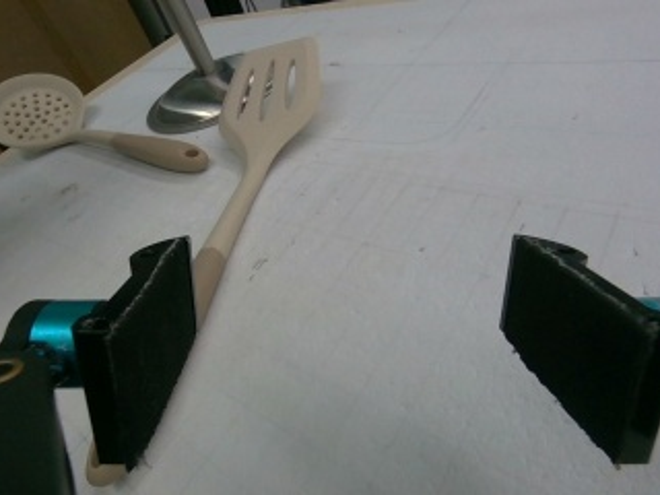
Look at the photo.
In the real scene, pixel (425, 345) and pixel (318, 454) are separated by 57 millimeters, point to point.
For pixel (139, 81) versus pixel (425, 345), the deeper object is pixel (139, 81).
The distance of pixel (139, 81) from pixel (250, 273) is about 409 millimeters.
